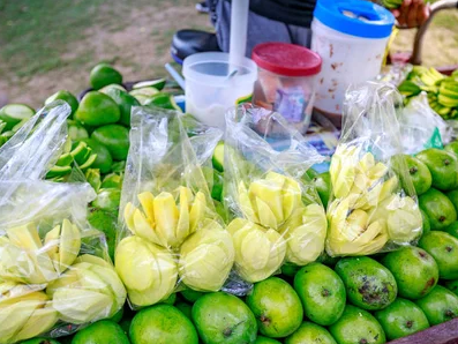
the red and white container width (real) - 11.3 cm
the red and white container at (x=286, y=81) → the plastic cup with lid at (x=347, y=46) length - 13.9 cm
